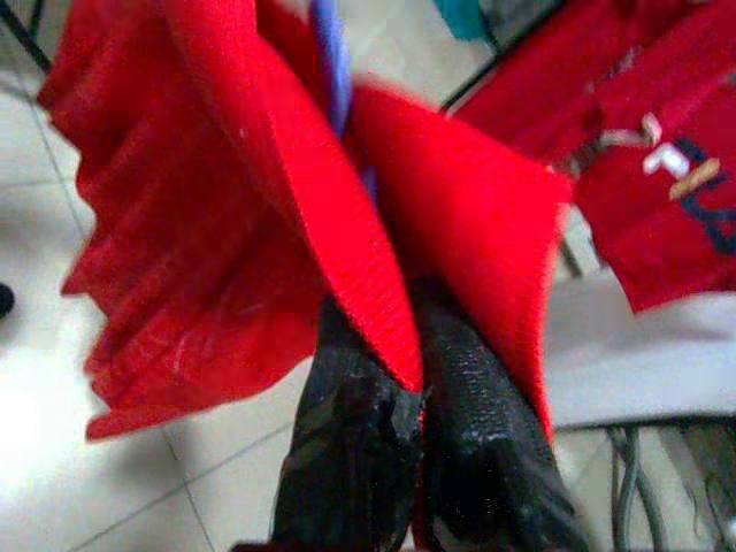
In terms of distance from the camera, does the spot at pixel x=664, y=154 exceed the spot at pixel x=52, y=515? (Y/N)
Y
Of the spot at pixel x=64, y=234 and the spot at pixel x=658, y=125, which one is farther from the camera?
The spot at pixel x=64, y=234
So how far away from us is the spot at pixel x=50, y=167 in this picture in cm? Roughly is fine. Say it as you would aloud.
Seventy-seven centimetres
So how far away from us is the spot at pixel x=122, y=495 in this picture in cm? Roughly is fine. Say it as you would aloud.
Sixty-seven centimetres
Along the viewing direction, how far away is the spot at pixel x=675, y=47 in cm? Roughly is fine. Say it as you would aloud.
Sixty-seven centimetres
